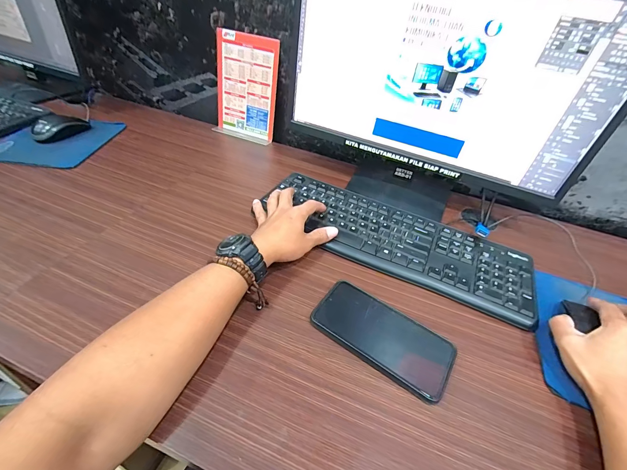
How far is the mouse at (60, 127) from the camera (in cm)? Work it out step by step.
Opposite edges: (31, 135), (89, 121)
Real span across the line of sight ≈ 12.2 cm
Span in pixels = √((89 - 31)² + (135 - 121)²) = 60 px
Focal length ≈ 300 px
Depth = focal length · real span / span in pixels = 300 · 12.2 / 60 = 61.0 cm
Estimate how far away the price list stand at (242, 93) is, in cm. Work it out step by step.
Opposite edges: (247, 33), (240, 138)
Real span across the line of sight ≈ 24.3 cm
Span in pixels = √((247 - 240)² + (138 - 33)²) = 105 px
Depth = focal length · real span / span in pixels = 300 · 24.3 / 105 = 69.4 cm
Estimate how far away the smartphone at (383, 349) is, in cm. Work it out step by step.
Opposite edges: (322, 298), (448, 379)
Real span across the line of sight ≈ 17.8 cm
Span in pixels = √((448 - 322)² + (379 - 298)²) = 150 px
Depth = focal length · real span / span in pixels = 300 · 17.8 / 150 = 35.6 cm
